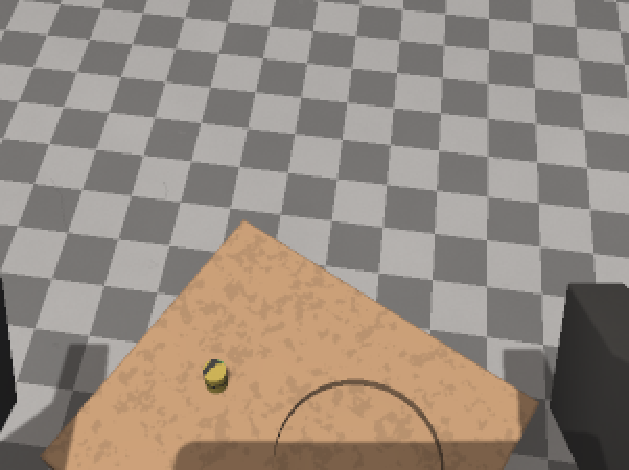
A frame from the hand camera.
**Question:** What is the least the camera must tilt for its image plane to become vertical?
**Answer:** Approximately 60°.

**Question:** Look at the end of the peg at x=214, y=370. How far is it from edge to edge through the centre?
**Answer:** Approximately 5 mm.

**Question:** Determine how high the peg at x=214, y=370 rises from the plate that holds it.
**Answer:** Approximately 7 mm.

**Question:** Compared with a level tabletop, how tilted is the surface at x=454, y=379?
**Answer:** Approximately 0°.

